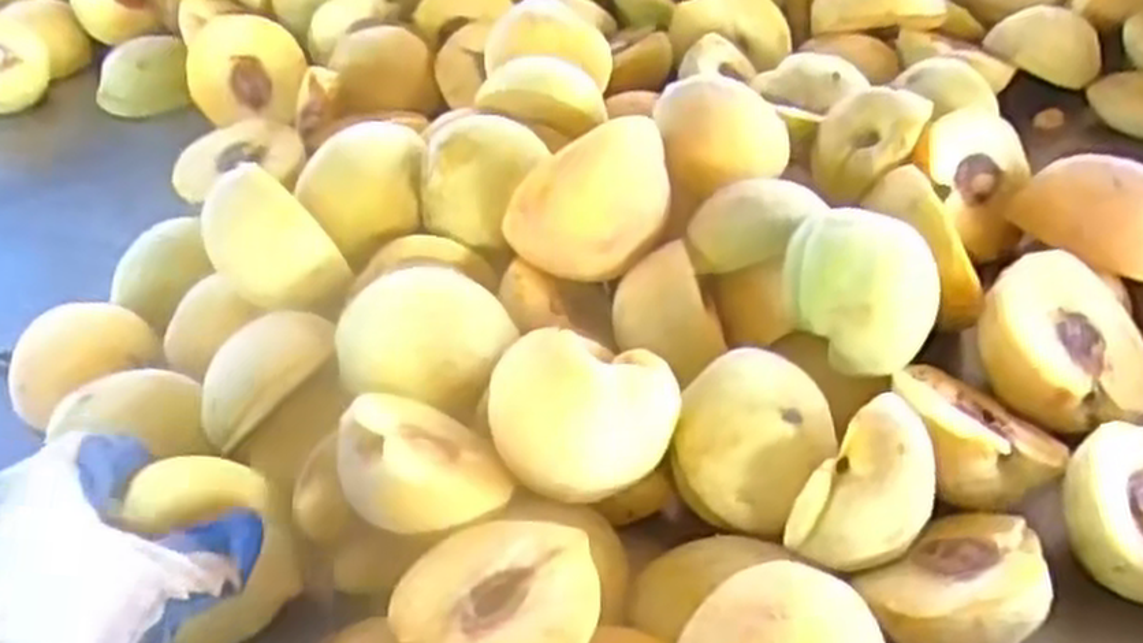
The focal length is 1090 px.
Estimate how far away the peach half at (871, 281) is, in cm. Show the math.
Edge pixels: (862, 209), (862, 376)
True size ≈ 6.5 cm
Size in pixels = 376 - 209 = 167 px
Distance from the camera = focal length × true size / size in pixels = 1090 × 6.5 / 167 = 42.4 cm
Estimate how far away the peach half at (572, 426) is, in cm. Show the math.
Edge pixels: (487, 410), (681, 410)
True size ≈ 6.9 cm
Size in pixels = 681 - 487 = 194 px
Distance from the camera = focal length × true size / size in pixels = 1090 × 6.9 / 194 = 38.8 cm
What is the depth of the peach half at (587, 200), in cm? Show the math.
Edge pixels: (508, 202), (670, 201)
True size ≈ 6.6 cm
Size in pixels = √((670 - 508)² + (202 - 201)²) = 162 px
Distance from the camera = focal length × true size / size in pixels = 1090 × 6.6 / 162 = 44.4 cm
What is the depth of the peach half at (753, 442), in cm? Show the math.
Edge pixels: (753, 348), (754, 535)
True size ≈ 6.7 cm
Size in pixels = √((754 - 753)² + (535 - 348)²) = 187 px
Distance from the camera = focal length × true size / size in pixels = 1090 × 6.7 / 187 = 39.1 cm
